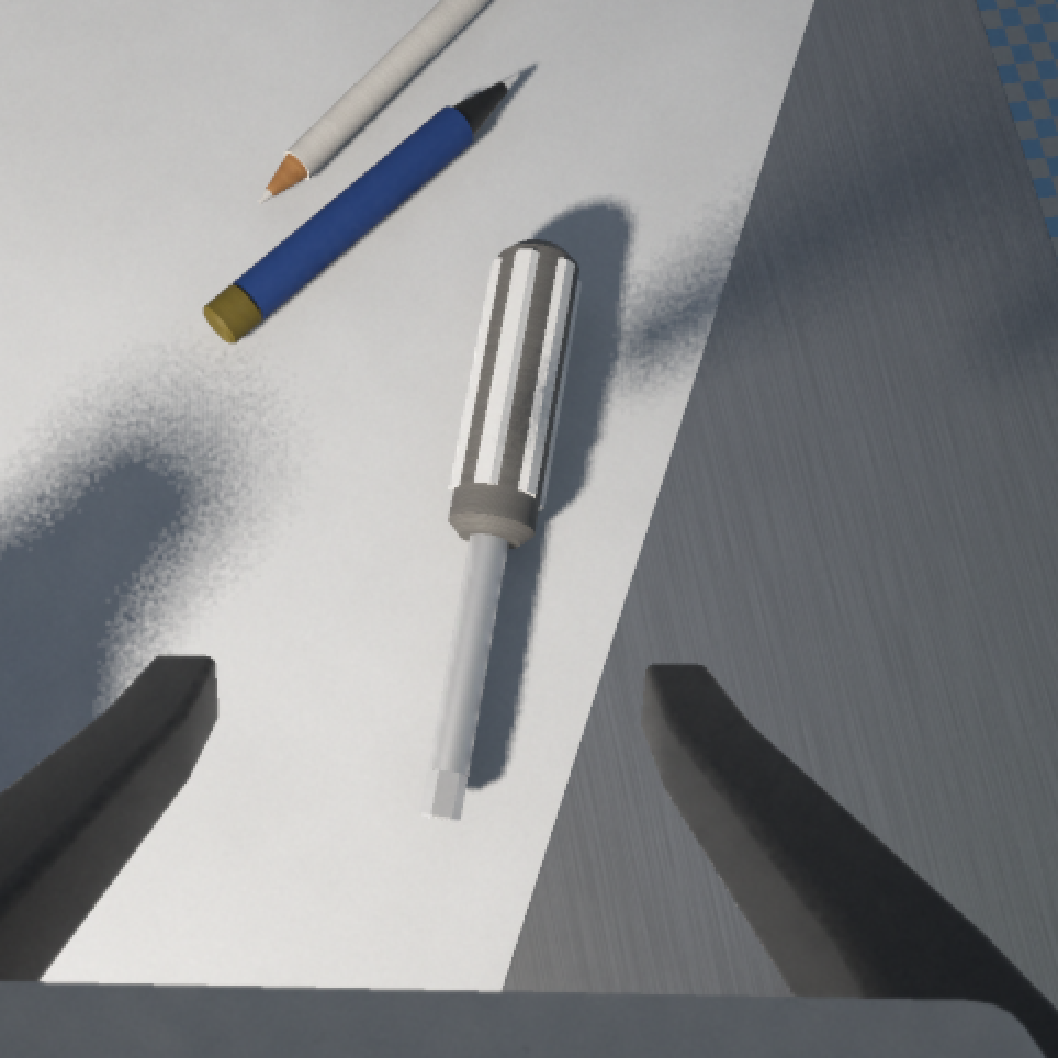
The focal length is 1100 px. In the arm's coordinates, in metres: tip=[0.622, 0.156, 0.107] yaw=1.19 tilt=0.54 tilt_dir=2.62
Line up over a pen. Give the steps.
Pen: pixel (387, 77)
Going straight down, the gripper lands at: (402, 734)
Offset right in the picture ≈ -0.008 m
Offset up in the picture ≈ 0.162 m
Picture right, in the arm's axes = (cos(yaw), sin(yaw)) = (cos(1.19), sin(1.19)) = (0.372, 0.928)
Picture up, in the arm's axes = (-sin(yaw), cos(yaw)) = (-0.928, 0.372)
Move = offset right · picture right + offset up · picture up = -0.008 · (0.372, 0.928) + 0.162 · (-0.928, 0.372) = (-0.153, 0.053) m
Goal = tip + move = (0.622, 0.156) + (-0.153, 0.053) = (0.469, 0.209) m
Distance to move = √((-0.153)² + 0.053²) = 0.162 m
Lined up already (within 0.02 m)? 0.162 ≥ 0.02, so no
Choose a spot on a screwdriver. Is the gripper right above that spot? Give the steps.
Screwdriver: pixel (499, 479)
Going straight down, the gripper lands at: (402, 734)
Offset right in the picture ≈ 0.019 m
Offset up in the picture ≈ 0.054 m
Picture right, in the arm's axes = (cos(yaw), sin(yaw)) = (cos(1.19), sin(1.19)) = (0.372, 0.928)
Picture up, in the arm's axes = (-sin(yaw), cos(yaw)) = (-0.928, 0.372)
Move = offset right · picture right + offset up · picture up = 0.019 · (0.372, 0.928) + 0.054 · (-0.928, 0.372) = (-0.043, 0.038) m
Goal = tip + move = (0.622, 0.156) + (-0.043, 0.038) = (0.579, 0.194) m
Distance to move = √((-0.043)² + 0.038²) = 0.057 m
Lined up (within 0.02 m)? 0.057 ≥ 0.02, so no
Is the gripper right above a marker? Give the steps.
Marker: pixel (350, 216)
Going straight down, the gripper lands at: (402, 734)
Offset right in the picture ≈ -0.015 m
Offset up in the picture ≈ 0.122 m
Picture right, in the arm's axes = (cos(yaw), sin(yaw)) = (cos(1.19), sin(1.19)) = (0.372, 0.928)
Picture up, in the arm's axes = (-sin(yaw), cos(yaw)) = (-0.928, 0.372)
Move = offset right · picture right + offset up · picture up = -0.015 · (0.372, 0.928) + 0.122 · (-0.928, 0.372) = (-0.119, 0.031) m
Goal = tip + move = (0.622, 0.156) + (-0.119, 0.031) = (0.503, 0.187) m
Distance to move = √((-0.119)² + 0.031²) = 0.123 m
Lined up (within 0.02 m)? 0.123 ≥ 0.02, so no
